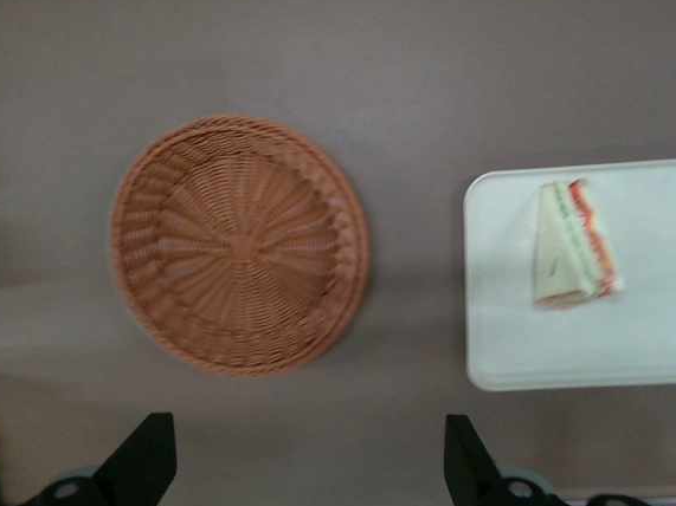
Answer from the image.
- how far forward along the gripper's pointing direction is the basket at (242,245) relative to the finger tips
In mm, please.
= 394
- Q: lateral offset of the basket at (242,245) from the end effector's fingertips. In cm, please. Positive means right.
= -11.2
